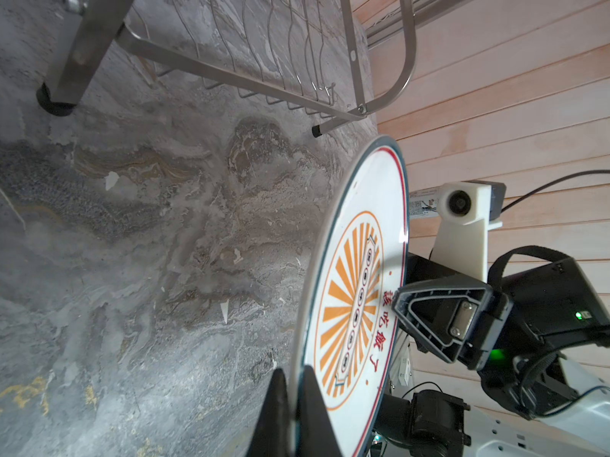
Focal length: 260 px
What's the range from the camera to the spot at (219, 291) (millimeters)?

229 mm

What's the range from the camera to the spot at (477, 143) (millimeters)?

629 mm

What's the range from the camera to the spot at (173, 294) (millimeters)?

194 mm

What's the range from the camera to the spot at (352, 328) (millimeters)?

160 mm

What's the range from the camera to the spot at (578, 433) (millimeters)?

272 mm

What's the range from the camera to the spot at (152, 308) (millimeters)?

181 mm

